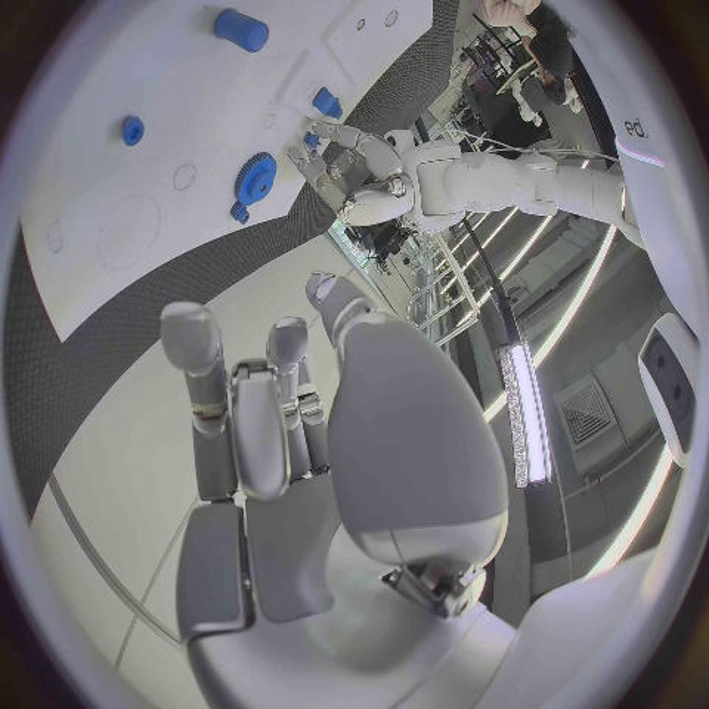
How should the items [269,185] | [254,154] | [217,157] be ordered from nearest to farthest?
[217,157] < [254,154] < [269,185]

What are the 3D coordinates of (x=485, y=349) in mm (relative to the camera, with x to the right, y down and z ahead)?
(1806, -52, 2258)

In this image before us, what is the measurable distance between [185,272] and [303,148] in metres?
0.223

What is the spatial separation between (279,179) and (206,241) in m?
0.135

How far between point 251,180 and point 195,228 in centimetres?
8.2

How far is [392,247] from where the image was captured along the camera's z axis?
1.805m

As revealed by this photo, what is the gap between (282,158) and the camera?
0.220 m

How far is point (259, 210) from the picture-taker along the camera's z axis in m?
0.273

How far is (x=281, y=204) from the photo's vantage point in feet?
1.046

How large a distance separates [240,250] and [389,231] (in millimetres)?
1638

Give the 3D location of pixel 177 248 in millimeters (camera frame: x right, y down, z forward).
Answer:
(-201, -100, 172)

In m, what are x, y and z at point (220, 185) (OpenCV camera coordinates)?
(-0.144, -0.153, 0.167)

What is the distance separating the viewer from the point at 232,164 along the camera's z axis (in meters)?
0.159

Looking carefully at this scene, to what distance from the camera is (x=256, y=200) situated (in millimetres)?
216

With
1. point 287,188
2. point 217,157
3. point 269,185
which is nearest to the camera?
point 217,157

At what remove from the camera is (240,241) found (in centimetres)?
29.1

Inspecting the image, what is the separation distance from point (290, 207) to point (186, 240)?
23.7cm

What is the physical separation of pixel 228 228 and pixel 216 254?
0.042 meters

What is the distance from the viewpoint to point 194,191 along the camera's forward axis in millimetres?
140

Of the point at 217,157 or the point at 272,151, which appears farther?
the point at 272,151

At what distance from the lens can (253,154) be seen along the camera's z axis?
172 mm

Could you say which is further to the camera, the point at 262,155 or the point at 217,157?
the point at 262,155
